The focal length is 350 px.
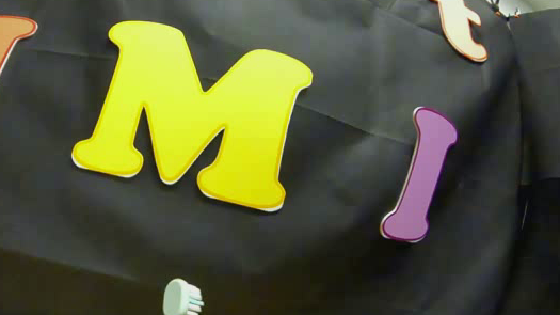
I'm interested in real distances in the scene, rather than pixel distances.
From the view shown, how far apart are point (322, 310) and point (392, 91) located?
50.0 cm

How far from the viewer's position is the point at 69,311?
1.203 feet

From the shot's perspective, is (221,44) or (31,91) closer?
(31,91)

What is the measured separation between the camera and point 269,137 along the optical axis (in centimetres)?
53.9

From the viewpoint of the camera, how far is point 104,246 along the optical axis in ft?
1.331

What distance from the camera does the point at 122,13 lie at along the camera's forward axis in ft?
1.575

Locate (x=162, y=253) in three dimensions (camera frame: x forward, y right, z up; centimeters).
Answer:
(44.3, -16.5, -15.6)

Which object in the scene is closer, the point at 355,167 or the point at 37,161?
the point at 37,161

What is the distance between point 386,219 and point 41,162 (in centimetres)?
59.8

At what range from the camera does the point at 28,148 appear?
379mm

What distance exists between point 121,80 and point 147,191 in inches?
7.70

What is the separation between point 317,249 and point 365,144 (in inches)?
9.08

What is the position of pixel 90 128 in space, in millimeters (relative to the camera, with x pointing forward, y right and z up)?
(425, -263, 56)

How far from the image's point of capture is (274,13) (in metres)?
0.594

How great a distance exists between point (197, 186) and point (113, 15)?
35.7 cm

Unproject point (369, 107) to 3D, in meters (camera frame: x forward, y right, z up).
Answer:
(0.639, 0.178, 0.113)

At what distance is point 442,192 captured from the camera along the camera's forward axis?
68.4cm

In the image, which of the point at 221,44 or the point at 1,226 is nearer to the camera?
the point at 1,226

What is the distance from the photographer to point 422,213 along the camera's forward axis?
0.654 m

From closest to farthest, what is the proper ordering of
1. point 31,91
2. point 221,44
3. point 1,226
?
point 1,226, point 31,91, point 221,44

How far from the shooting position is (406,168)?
0.646 meters

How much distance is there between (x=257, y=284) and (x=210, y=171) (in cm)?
21.9

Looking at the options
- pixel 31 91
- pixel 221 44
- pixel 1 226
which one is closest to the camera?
pixel 1 226
